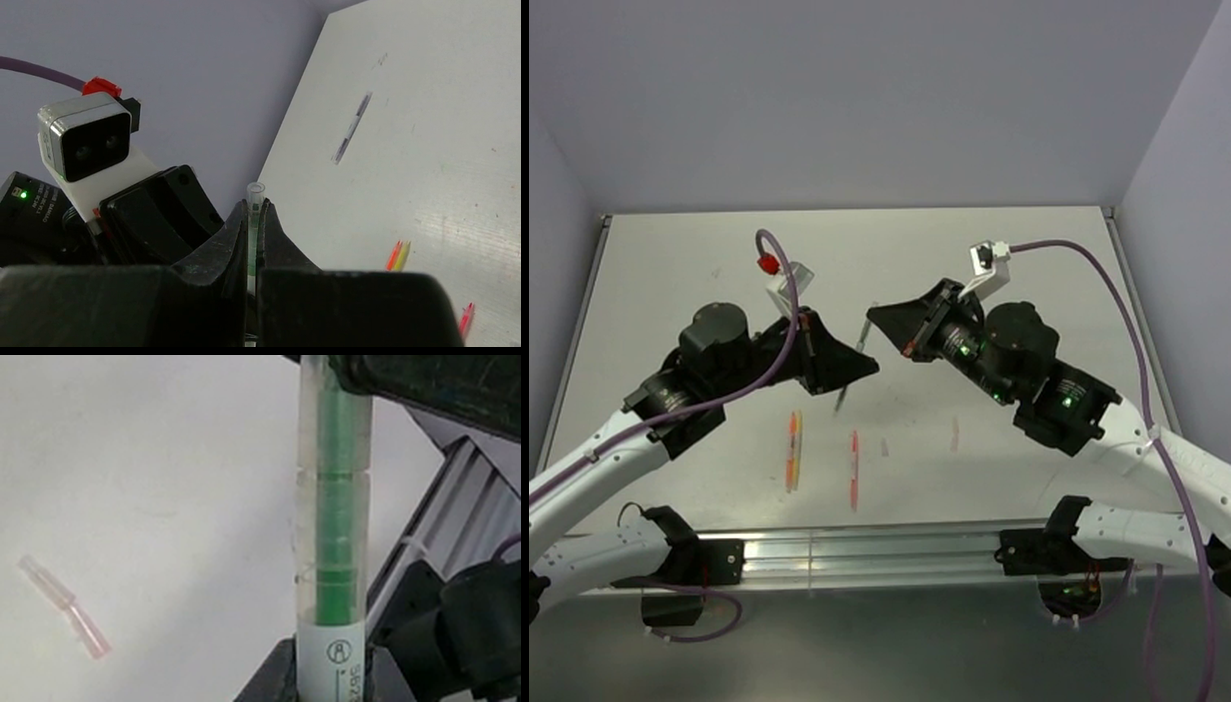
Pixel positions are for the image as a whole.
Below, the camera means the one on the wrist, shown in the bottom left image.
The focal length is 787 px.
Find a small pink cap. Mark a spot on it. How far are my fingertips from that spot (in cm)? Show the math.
Where the fingertips would meet: pixel (339, 661), depth ~ 14.9 cm
Small pink cap: pixel (67, 604), depth ~ 43.8 cm
Ahead = object depth - fingertip depth = 43.8 - 14.9 = 28.9 cm
Right of the fingertips ~ -16.4 cm
Down from the fingertips ~ 0.2 cm
Total distance = sqrt(ahead**2 + right**2 + down**2) = sqrt(28.9**2 + (-16.4)**2 + 0.2**2) = 33.2 cm
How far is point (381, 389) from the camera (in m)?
0.10
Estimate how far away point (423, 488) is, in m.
0.72
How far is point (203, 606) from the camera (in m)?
0.50
